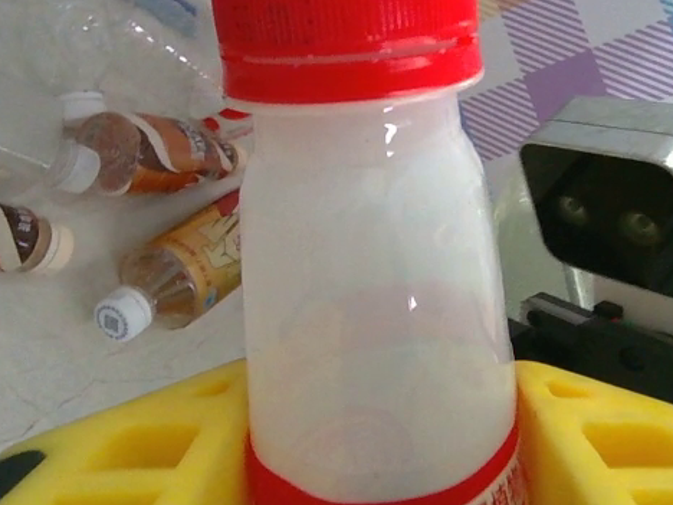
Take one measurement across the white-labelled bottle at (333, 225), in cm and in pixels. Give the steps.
Physical size ~ 2.9 cm
Edges: (240, 233), (489, 212)
Size in pixels = sqrt((489 - 240)**2 + (233 - 212)**2) = 250 px
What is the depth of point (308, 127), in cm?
5.6
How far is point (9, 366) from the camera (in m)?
0.315
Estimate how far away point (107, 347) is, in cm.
37.1
